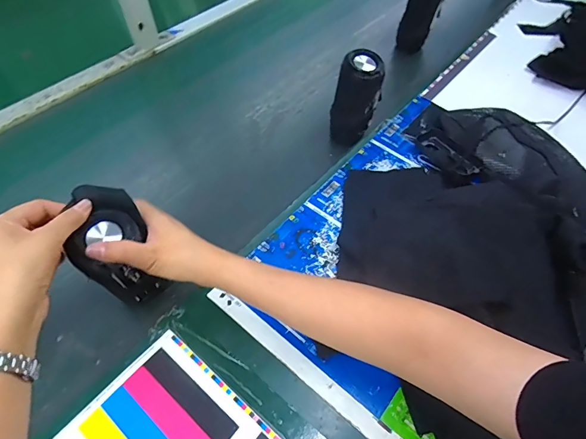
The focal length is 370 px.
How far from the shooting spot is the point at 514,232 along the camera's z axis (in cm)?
44.6

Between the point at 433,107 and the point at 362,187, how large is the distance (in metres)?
0.243

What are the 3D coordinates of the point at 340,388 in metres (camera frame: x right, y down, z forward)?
(0.052, 0.185, 0.408)

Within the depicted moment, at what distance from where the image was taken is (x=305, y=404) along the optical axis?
39.8 cm

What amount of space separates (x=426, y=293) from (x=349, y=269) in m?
0.098

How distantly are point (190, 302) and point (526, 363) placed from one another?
352mm

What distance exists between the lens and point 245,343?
43.4 centimetres

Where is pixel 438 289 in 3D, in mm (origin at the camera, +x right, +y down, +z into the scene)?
(169, 82, 433)

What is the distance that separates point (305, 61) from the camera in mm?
823

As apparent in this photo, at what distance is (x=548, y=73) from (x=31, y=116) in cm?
97.6

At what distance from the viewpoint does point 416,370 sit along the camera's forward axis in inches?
12.94

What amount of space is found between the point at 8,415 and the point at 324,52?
824mm

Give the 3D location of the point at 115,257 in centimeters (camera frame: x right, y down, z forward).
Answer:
(-16.9, 3.6, 35.4)

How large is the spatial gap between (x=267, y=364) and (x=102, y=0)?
0.995 metres

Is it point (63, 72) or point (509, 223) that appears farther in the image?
point (63, 72)

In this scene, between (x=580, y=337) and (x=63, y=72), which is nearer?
(x=580, y=337)

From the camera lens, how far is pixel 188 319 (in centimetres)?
44.9

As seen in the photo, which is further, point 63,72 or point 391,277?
point 63,72

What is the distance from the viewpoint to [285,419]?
390 mm

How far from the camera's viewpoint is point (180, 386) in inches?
15.93

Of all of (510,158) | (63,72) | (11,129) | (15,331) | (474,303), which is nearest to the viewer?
(15,331)

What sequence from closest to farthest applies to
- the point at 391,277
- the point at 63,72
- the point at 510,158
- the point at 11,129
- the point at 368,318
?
the point at 368,318
the point at 391,277
the point at 510,158
the point at 11,129
the point at 63,72

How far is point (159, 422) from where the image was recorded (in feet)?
1.259
